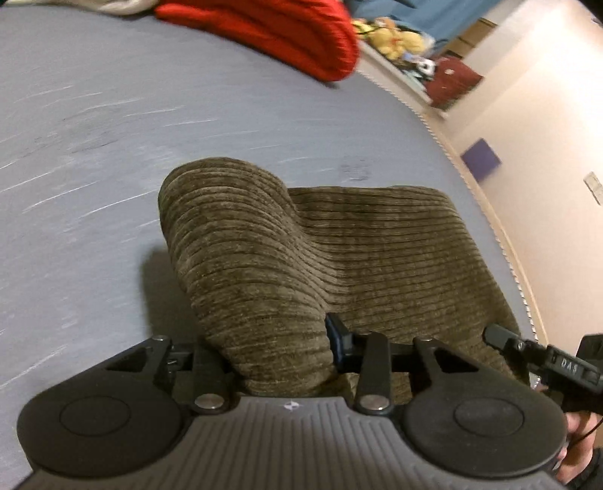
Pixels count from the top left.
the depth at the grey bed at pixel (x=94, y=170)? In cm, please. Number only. 20.7
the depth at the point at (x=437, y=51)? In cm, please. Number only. 152.8
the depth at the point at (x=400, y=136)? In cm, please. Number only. 86.7
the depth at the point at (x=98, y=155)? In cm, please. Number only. 21.6
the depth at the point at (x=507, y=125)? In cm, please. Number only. 127.2
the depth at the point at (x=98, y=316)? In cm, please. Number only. 15.8
